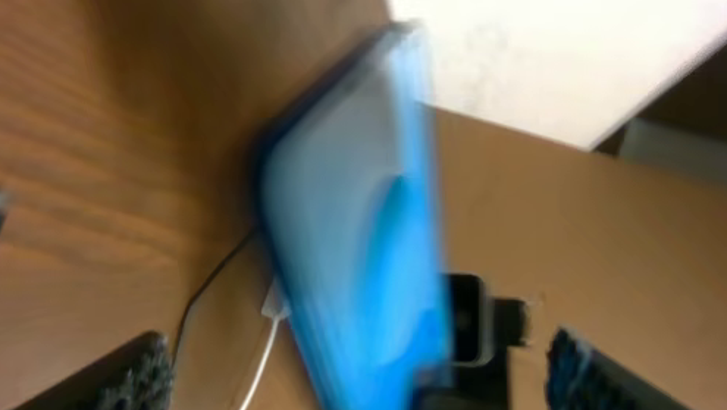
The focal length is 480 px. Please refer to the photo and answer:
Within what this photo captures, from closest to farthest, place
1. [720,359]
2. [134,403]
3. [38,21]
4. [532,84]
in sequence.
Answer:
1. [134,403]
2. [38,21]
3. [532,84]
4. [720,359]

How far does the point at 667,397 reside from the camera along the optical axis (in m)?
0.069

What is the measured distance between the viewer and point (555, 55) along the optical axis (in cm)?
59.7

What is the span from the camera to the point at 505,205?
0.914m

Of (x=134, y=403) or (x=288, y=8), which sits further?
(x=288, y=8)

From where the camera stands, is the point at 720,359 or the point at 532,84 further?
the point at 720,359

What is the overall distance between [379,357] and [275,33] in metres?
0.325

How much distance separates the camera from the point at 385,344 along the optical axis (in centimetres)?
11.1

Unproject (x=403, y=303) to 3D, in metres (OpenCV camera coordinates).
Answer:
(0.010, 0.025, 0.122)

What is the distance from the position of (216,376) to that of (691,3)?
0.584 m

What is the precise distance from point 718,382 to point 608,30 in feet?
2.175

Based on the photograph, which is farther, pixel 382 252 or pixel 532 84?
pixel 532 84

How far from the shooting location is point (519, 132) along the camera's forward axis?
92.5cm

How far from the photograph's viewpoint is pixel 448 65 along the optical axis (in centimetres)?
73.9

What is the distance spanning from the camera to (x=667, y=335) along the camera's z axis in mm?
824

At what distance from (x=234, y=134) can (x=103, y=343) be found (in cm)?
17.0

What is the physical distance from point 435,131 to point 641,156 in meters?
0.392

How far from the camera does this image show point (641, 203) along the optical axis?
0.856 metres

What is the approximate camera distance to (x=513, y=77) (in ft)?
2.305

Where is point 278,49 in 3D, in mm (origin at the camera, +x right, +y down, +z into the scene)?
(-70, -128, 389)

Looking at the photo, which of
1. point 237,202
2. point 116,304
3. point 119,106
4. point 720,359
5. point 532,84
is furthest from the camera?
point 720,359

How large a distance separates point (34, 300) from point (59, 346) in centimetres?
4.2

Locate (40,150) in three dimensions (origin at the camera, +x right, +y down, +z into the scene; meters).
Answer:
(-0.145, -0.025, 0.214)
